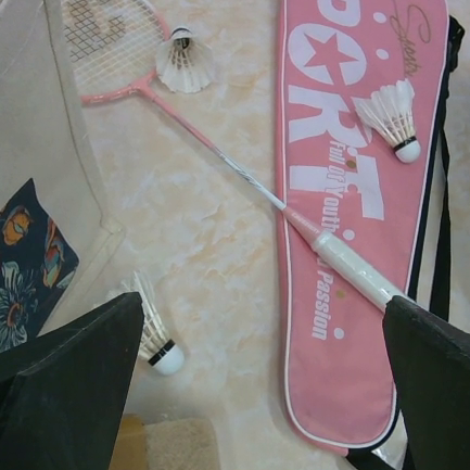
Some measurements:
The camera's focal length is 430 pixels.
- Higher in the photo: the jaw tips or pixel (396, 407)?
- The jaw tips.
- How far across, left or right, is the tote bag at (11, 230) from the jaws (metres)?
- Left 0.146 m.
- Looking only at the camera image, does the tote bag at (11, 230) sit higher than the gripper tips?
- Yes.
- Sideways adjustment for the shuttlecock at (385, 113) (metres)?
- Right 0.135 m.
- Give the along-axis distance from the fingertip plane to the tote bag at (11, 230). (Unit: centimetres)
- 8.6 cm.
